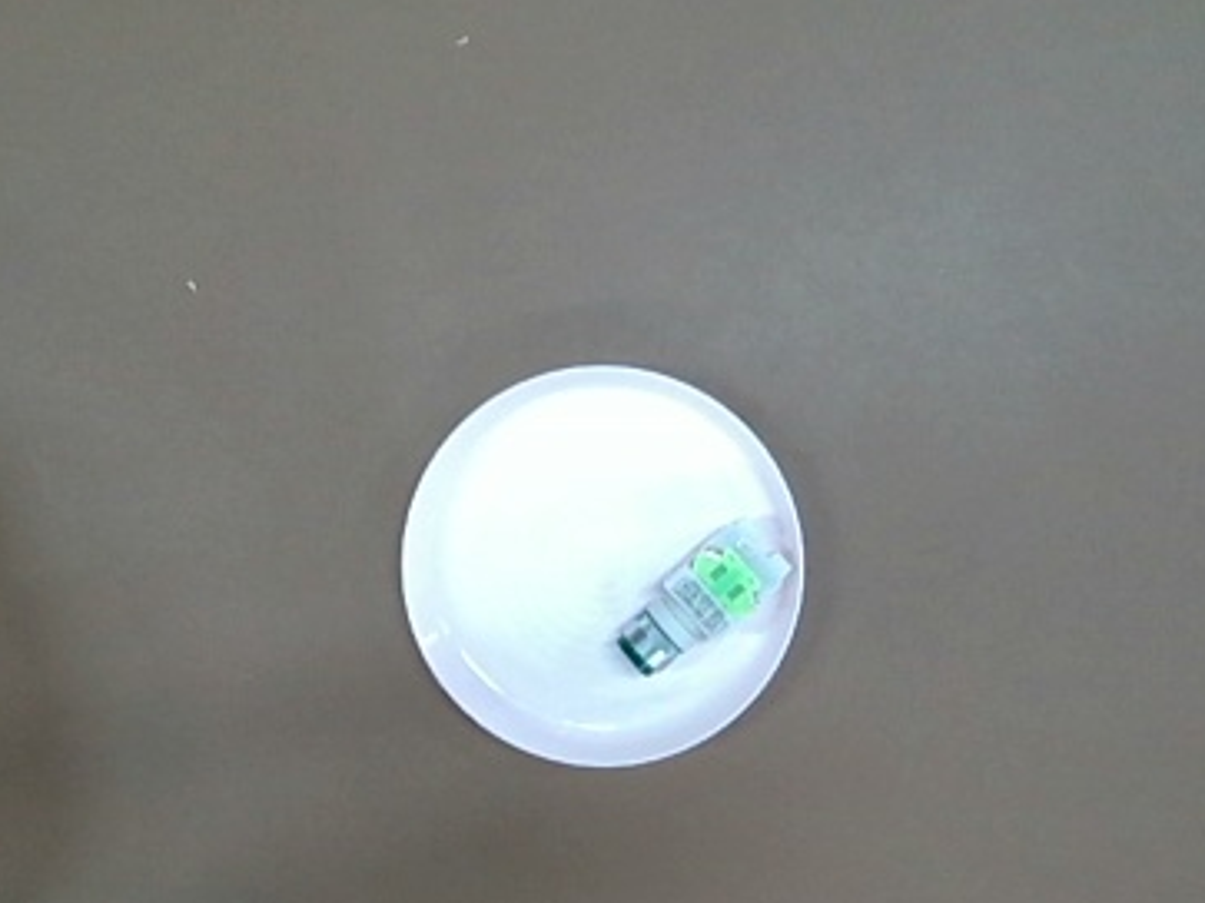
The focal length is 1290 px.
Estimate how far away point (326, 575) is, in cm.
61.1
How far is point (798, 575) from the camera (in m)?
0.592
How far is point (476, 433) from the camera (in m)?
0.587
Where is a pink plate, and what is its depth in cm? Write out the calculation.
Pixel: (536, 592)
Edge pixels: (604, 366), (604, 768)
Span in the image = 768 - 366 = 402 px
Actual span ≈ 18.6 cm
Depth = focal length · actual span / span in the image = 1290 · 18.6 / 402 = 59.7 cm
